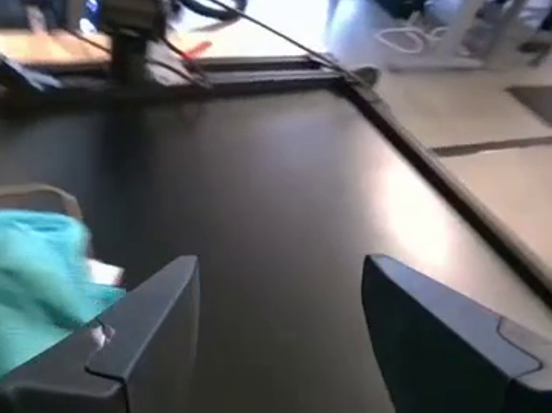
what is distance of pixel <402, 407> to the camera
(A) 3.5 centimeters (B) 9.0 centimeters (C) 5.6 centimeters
B
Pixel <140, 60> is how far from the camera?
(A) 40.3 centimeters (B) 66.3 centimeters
B
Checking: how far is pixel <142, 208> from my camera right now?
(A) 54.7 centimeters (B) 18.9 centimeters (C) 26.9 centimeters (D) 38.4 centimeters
A
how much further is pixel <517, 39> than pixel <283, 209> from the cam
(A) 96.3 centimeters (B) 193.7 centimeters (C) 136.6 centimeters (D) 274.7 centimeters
D
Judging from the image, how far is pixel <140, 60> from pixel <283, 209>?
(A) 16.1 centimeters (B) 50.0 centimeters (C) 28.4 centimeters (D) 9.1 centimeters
C
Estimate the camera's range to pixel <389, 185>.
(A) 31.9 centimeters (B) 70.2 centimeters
B
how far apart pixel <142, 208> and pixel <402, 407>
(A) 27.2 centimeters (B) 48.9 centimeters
B
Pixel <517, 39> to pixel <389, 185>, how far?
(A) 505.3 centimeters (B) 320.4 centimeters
B
